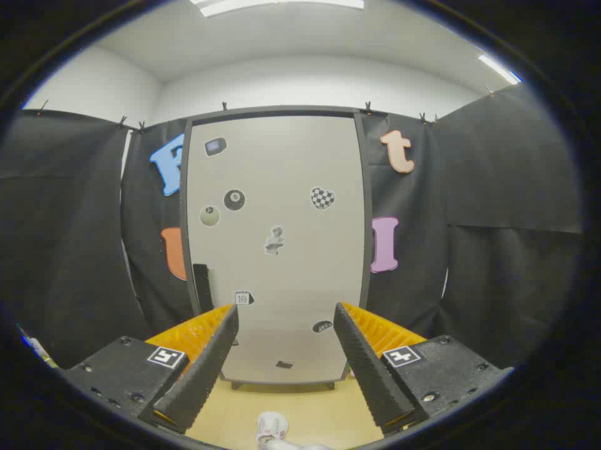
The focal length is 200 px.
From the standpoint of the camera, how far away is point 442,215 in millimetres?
961

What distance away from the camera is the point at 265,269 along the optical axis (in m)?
0.410

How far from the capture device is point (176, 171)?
983 mm

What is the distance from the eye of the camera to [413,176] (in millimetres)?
1077

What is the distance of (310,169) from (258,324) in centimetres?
41.4

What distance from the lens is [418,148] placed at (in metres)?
1.043

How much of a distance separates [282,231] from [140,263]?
3.459 feet

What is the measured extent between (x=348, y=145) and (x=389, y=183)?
0.779 m

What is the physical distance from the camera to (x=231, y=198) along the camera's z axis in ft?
1.319

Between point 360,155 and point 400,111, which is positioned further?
point 400,111

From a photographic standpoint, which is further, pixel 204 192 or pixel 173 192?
pixel 173 192

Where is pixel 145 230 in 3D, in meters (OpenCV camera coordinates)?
(-0.884, 0.029, 0.936)

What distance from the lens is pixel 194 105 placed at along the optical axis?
1.042m

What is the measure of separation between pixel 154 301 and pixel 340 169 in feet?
4.155

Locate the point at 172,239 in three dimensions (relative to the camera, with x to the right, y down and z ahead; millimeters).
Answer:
(-692, 86, 958)

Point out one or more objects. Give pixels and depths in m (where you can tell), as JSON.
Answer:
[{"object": "white shoe", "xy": [273, 429]}, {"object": "dark handle", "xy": [201, 284], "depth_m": 0.389}, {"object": "tan floor", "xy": [306, 410]}, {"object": "tall pale shoe cabinet", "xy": [275, 244], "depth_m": 0.410}]

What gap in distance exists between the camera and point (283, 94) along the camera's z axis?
1.066m
